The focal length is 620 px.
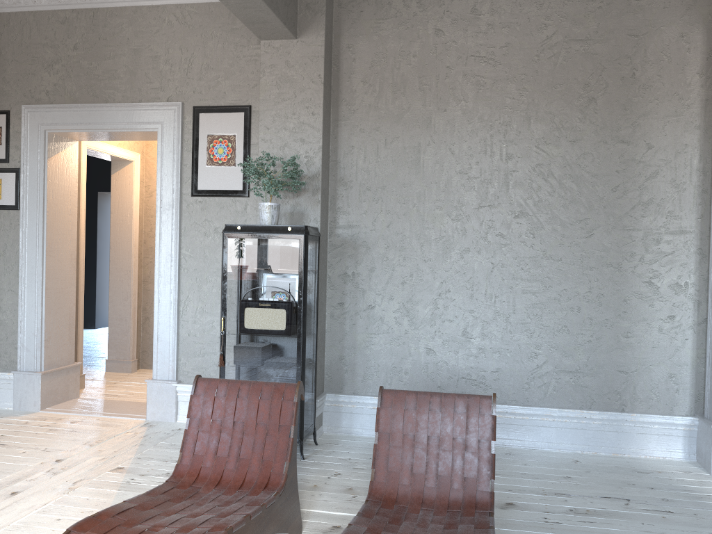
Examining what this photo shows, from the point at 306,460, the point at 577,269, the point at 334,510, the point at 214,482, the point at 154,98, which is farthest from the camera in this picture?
the point at 154,98

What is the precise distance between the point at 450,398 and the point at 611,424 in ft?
6.53

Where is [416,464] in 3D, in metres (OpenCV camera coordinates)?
(0.14, 0.81, 2.54)

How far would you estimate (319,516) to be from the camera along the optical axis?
3028 millimetres

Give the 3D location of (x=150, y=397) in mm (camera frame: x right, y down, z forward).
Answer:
(-1752, 984, 4650)

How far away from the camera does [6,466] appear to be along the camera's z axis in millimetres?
3592

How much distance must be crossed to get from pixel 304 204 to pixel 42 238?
2.21 metres

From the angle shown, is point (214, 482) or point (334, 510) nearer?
point (214, 482)

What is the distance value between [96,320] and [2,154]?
5643mm

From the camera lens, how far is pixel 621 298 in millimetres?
4111

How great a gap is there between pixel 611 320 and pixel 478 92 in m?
1.79

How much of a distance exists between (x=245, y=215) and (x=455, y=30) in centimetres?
199

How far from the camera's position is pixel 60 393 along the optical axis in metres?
5.03

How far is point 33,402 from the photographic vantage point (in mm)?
4821

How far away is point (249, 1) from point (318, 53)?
27.6 inches

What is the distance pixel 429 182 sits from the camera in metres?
4.32

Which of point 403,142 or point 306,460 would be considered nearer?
point 306,460

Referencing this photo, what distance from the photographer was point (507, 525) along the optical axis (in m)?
2.97

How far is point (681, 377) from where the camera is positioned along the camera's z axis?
4051mm

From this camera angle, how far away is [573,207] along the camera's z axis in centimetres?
416

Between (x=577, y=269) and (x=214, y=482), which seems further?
(x=577, y=269)

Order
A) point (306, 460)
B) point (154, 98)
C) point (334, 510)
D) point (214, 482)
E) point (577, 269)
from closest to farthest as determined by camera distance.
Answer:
point (214, 482), point (334, 510), point (306, 460), point (577, 269), point (154, 98)

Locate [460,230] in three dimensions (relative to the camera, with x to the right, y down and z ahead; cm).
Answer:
(54, -25, 429)
